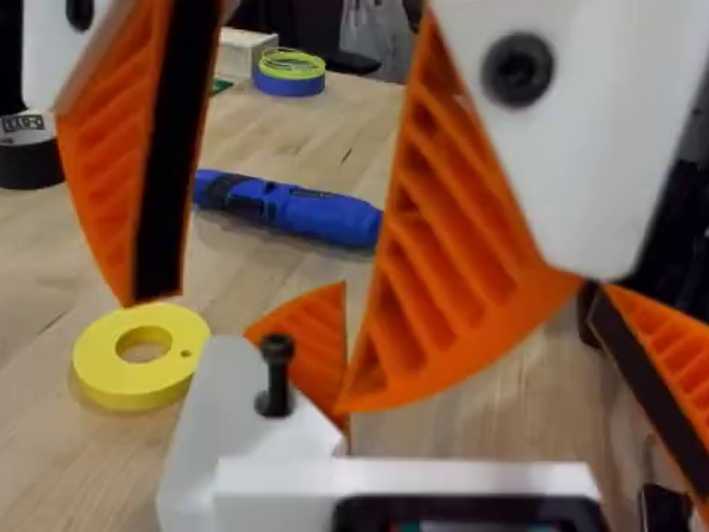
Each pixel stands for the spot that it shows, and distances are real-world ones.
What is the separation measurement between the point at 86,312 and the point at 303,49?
1264 millimetres

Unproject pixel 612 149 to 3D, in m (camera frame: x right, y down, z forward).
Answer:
(0.034, -0.015, 0.071)

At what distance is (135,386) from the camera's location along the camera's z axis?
332 millimetres

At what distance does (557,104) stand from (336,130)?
700 millimetres

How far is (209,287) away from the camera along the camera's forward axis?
1.452 feet

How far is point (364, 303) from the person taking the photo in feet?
1.47

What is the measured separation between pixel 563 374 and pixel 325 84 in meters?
0.67

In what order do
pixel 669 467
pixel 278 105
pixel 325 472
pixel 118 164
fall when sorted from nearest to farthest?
pixel 325 472 → pixel 118 164 → pixel 669 467 → pixel 278 105

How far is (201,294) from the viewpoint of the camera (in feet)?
1.43

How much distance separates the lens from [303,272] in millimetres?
473

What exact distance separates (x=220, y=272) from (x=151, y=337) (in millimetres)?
98

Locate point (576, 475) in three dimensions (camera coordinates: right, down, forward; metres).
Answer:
(0.037, 0.035, 0.091)

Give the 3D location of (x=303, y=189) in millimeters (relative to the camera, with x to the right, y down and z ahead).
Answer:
(-48, -72, 508)

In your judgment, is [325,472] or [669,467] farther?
[669,467]

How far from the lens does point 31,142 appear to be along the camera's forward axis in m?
0.52

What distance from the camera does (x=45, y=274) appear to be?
43.5cm

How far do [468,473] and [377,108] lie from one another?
807mm

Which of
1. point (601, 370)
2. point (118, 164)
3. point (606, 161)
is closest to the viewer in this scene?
point (606, 161)

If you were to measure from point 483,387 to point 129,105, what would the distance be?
312 millimetres

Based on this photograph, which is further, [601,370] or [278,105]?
[278,105]

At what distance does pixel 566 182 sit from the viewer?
7.6 cm

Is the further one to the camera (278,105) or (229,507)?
(278,105)

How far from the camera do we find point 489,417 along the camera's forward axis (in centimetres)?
36.2
